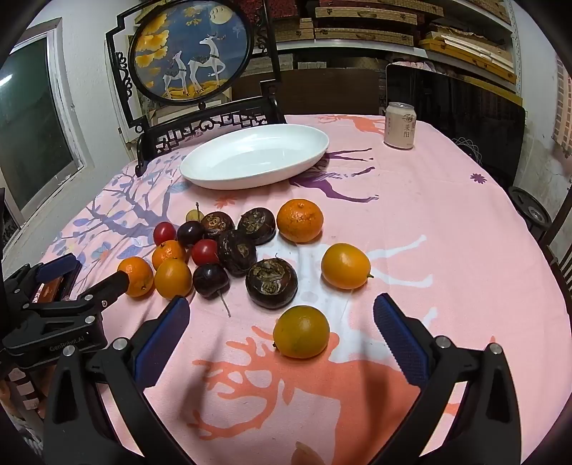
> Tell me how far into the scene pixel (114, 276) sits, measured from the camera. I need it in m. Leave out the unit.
0.131
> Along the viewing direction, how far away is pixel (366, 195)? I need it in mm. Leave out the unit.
264
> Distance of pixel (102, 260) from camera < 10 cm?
no
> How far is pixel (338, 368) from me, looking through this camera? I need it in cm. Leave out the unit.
12.6
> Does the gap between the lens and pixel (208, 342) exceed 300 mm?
no
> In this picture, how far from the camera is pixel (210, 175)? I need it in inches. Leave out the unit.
13.7
